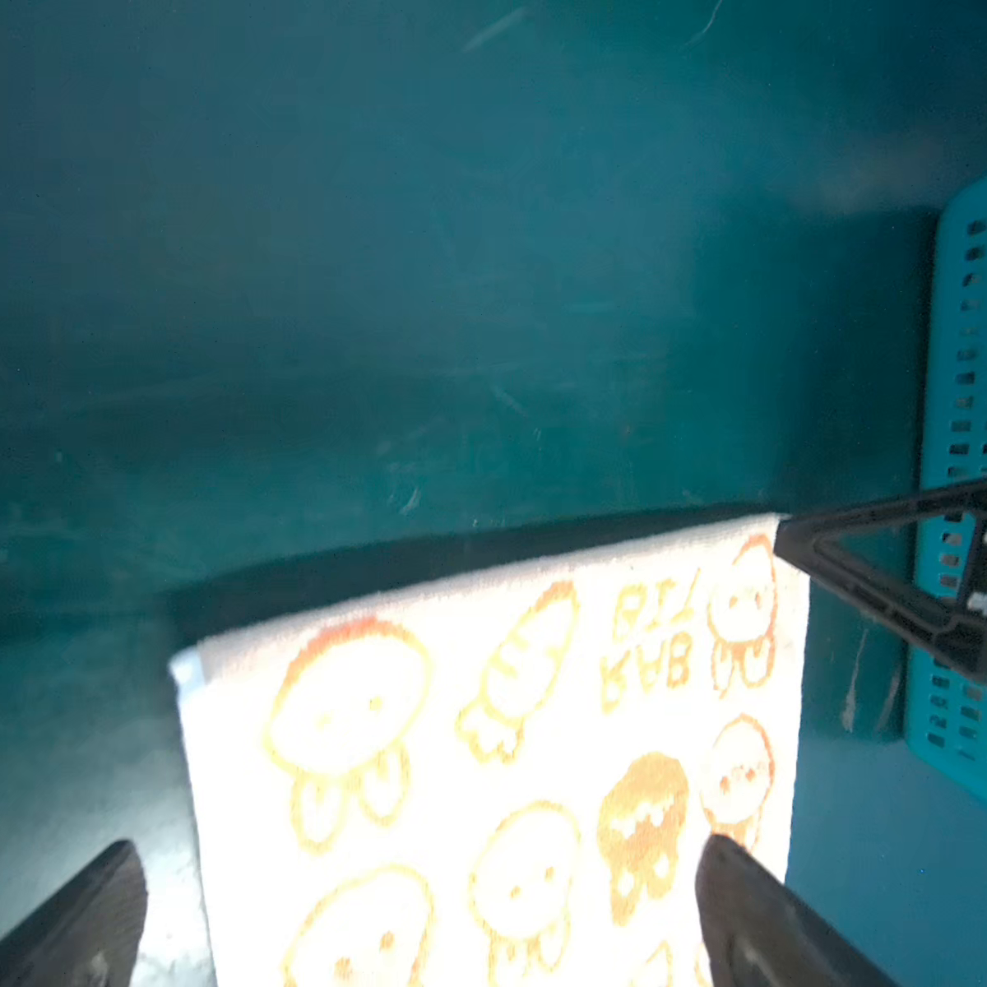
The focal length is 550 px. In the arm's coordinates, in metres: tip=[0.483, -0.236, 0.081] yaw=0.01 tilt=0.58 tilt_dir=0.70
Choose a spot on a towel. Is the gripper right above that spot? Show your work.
Towel: pixel (475, 755)
Where the gripper would land: (315, 692)
Offset right in the picture: about 0.051 m
Offset up in the picture: about -0.030 m
Picture right, in the arm's axes = (cos(yaw), sin(yaw)) = (cos(0.01), sin(0.01)) = (1.000, 0.010)
Picture up, in the arm's axes = (-sin(yaw), cos(yaw)) = (-0.010, 1.000)
Move = offset right * picture right + offset up * picture up = 0.051 * (1.000, 0.010) + (-0.030) * (-0.010, 1.000) = (0.051, -0.029) m
New position = tip + move = (0.483, -0.236) + (0.051, -0.029) = (0.534, -0.265) m
Length of the move = sqrt(0.051^2 + (-0.029)^2) = 0.059 m
Lined up (within 0.02 m)? 0.059 >= 0.02, so no
